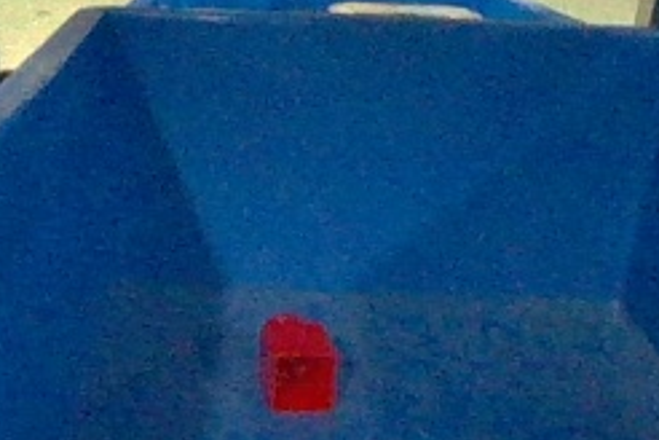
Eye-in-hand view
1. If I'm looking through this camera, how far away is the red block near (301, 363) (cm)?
53.2 cm
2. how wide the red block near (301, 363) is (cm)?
4.2 cm
